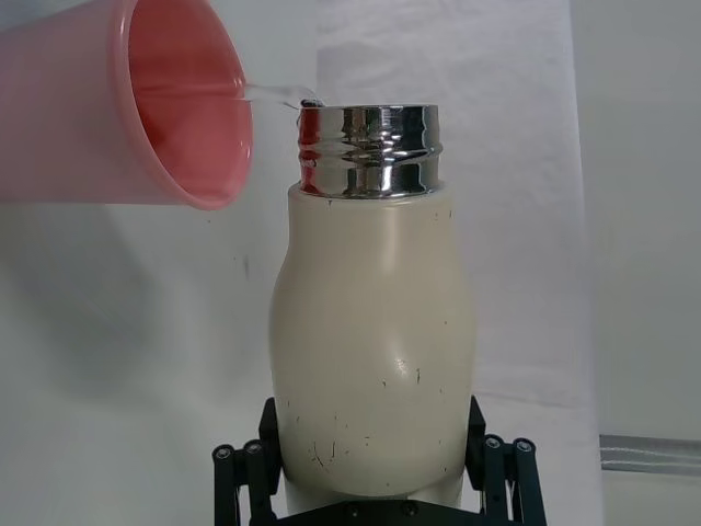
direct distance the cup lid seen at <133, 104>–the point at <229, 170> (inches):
2.1
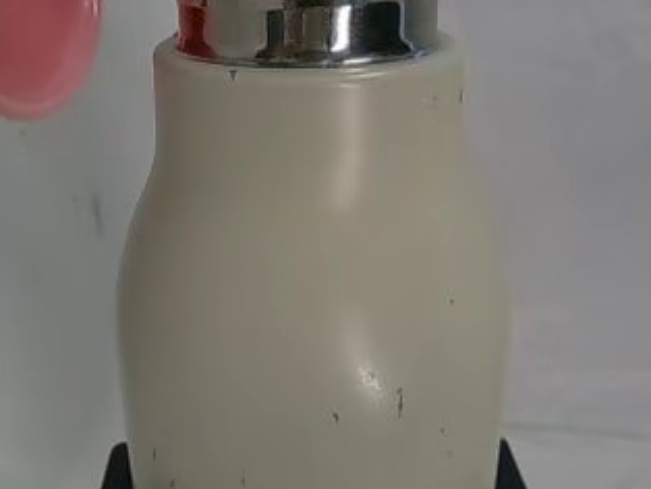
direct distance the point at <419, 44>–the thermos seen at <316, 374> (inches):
1.9
